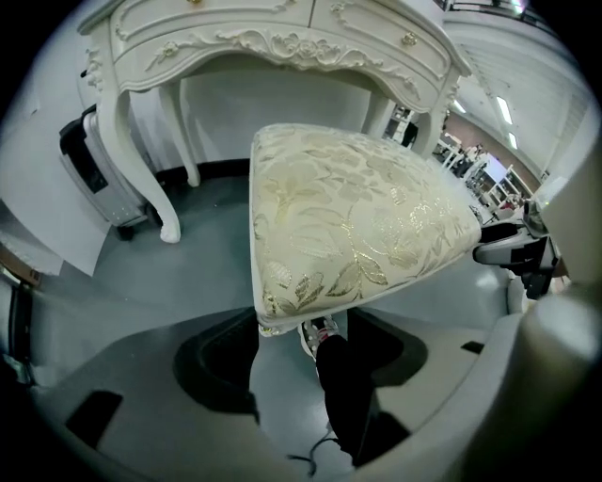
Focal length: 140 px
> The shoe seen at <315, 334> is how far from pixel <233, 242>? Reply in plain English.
The distance is about 43.4 cm.
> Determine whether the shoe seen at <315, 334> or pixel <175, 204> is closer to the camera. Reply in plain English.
Looks like the shoe seen at <315, 334>.
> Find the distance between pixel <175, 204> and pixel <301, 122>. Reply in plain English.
It's about 77.4 cm.
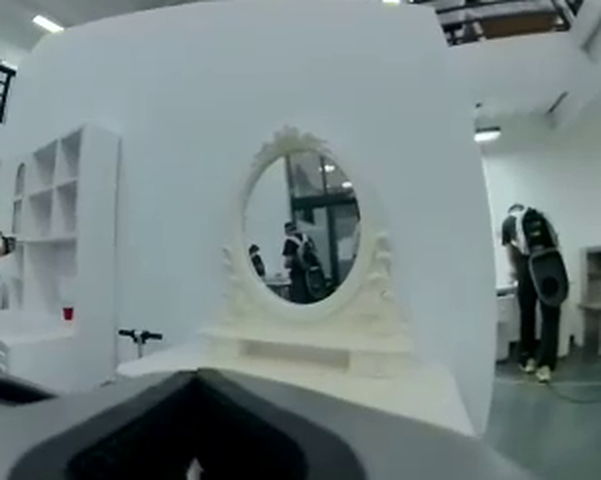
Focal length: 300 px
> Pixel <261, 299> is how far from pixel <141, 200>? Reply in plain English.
The distance is about 81.2 cm.
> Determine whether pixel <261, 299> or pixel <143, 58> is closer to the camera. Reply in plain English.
Looks like pixel <261, 299>.
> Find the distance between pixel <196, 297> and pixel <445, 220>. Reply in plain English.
It's about 97.1 cm.
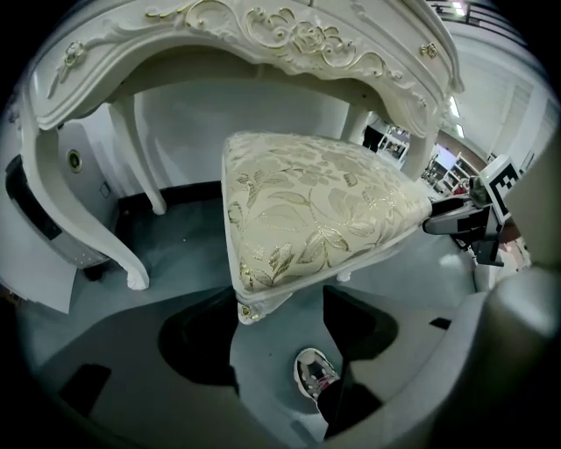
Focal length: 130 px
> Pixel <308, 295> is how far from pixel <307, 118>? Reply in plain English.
The distance is about 73.0 cm.
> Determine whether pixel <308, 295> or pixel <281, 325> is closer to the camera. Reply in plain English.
Looks like pixel <281, 325>.
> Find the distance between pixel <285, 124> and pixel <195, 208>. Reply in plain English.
It's about 58.8 cm.
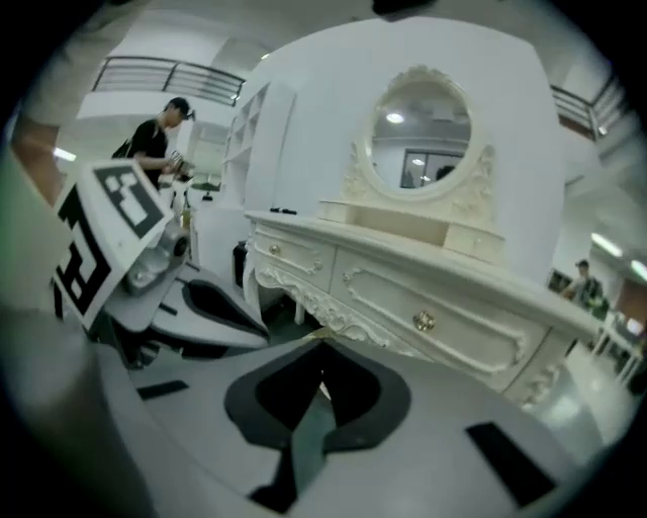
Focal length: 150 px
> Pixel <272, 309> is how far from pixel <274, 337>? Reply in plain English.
The distance is about 28.0 cm.
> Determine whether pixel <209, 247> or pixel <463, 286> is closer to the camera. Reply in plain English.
Looks like pixel <463, 286>.
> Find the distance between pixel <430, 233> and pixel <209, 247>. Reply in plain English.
It's about 126.1 cm.
